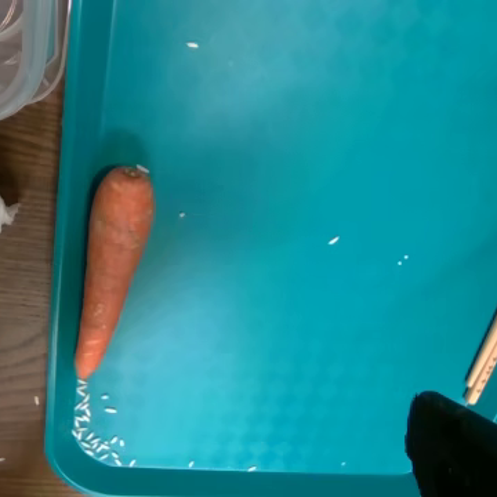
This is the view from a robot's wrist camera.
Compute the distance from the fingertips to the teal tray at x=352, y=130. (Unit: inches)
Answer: about 7.3 in
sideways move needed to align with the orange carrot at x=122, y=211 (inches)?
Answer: 1.3 in left
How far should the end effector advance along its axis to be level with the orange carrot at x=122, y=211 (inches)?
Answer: about 4.9 in
